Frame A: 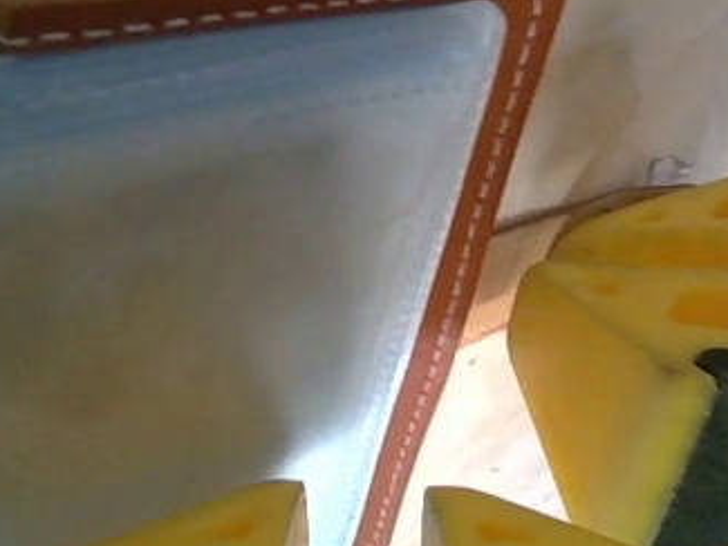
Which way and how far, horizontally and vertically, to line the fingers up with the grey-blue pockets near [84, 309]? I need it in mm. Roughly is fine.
22 mm left; 34 mm up
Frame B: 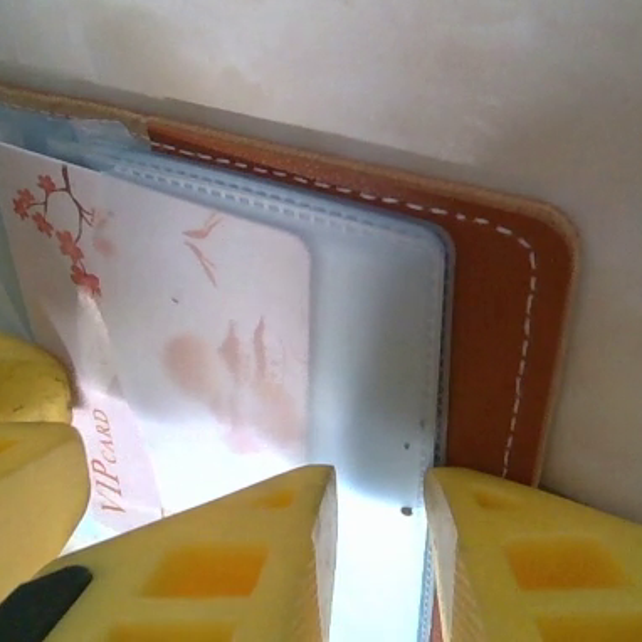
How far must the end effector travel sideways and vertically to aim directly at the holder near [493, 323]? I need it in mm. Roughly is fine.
12 mm right; 32 mm up
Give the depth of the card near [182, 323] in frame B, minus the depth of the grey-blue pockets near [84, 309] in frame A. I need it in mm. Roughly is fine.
27 mm
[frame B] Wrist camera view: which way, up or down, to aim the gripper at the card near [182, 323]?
Up
